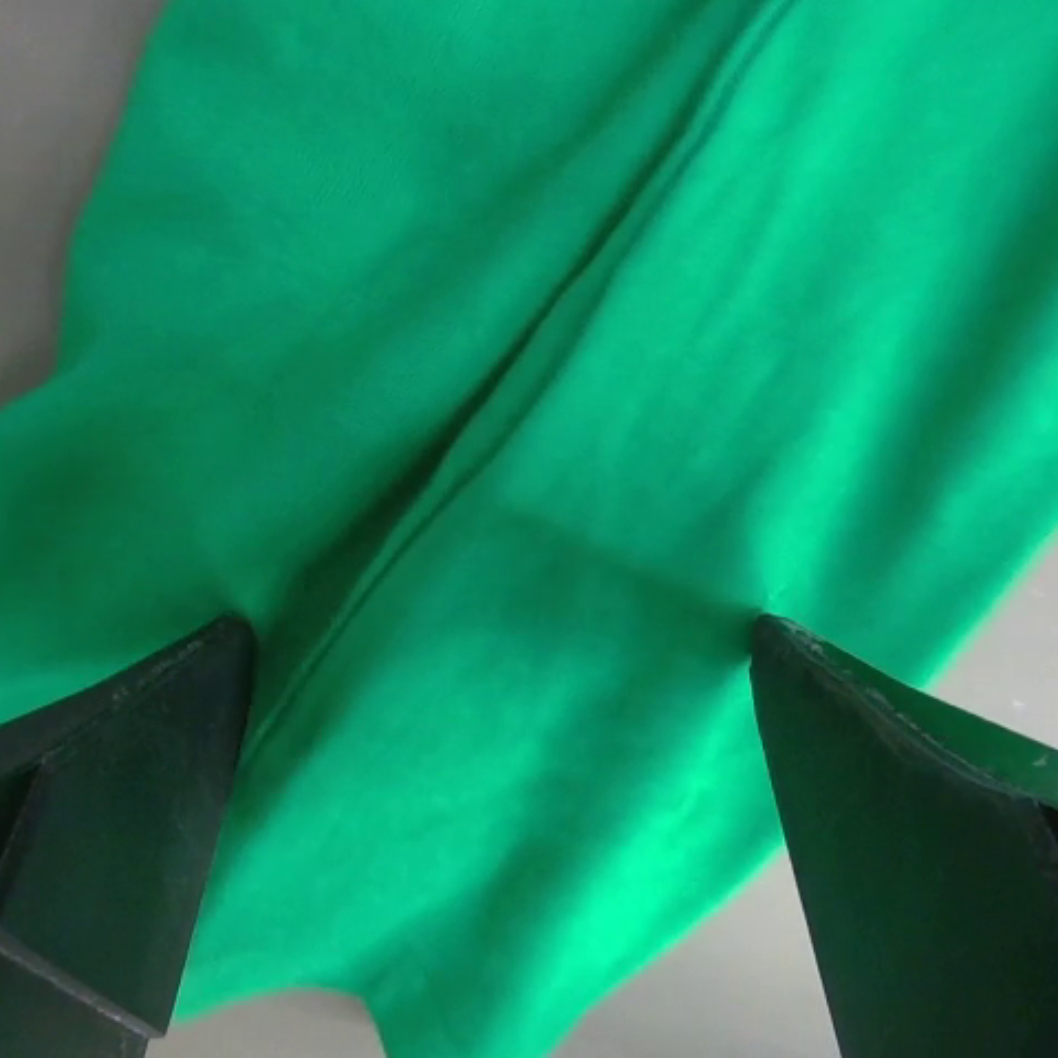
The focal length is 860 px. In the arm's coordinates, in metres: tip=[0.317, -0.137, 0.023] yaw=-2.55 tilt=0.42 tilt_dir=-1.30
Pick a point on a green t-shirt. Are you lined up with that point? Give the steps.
Green t-shirt: pixel (527, 342)
Where the gripper would land: (497, 641)
Gap right in the picture ≈ 0.004 m
Gap up in the picture ≈ 0.054 m
Picture right, in the arm's axes = (cos(yaw), sin(yaw)) = (cos(-2.55), sin(-2.55)) = (-0.830, -0.558)
Picture up, in the arm's axes = (-sin(yaw), cos(yaw)) = (0.558, -0.830)
Move = gap right * picture right + gap up * picture up = 0.004 * (-0.830, -0.558) + 0.054 * (0.558, -0.830) = (0.027, -0.047) m
Goal = tip + move = (0.317, -0.137) + (0.027, -0.047) = (0.344, -0.184) m
Distance to move = sqrt(0.027^2 + (-0.047)^2) = 0.054 m
Lined up (within 0.02 m)? 0.054 >= 0.02, so no
